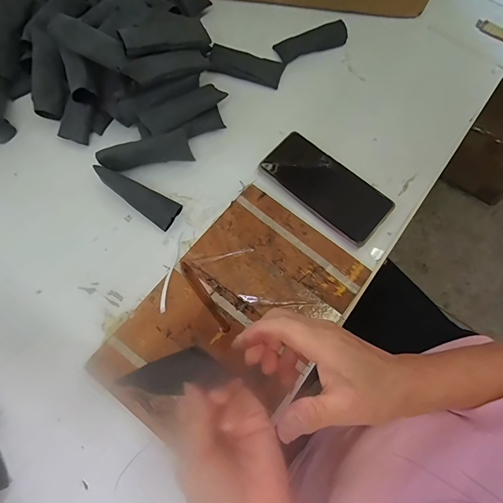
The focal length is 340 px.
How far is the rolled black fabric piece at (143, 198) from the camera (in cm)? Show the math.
Edges: (94, 164), (173, 221)
True size ≈ 11.5 cm
Apparent size = √((173 - 94)² + (221 - 164)²) = 97 px
Depth = focal length × true size / apparent size = 340 × 11.5 / 97 = 40.3 cm
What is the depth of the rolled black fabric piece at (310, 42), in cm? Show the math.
Edges: (276, 54), (347, 30)
True size ≈ 10.7 cm
Apparent size = √((347 - 276)² + (54 - 30)²) = 75 px
Depth = focal length × true size / apparent size = 340 × 10.7 / 75 = 48.5 cm
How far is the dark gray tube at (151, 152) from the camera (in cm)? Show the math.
Edges: (96, 158), (189, 144)
True size ≈ 11.4 cm
Apparent size = √((189 - 96)² + (158 - 144)²) = 94 px
Depth = focal length × true size / apparent size = 340 × 11.4 / 94 = 41.2 cm
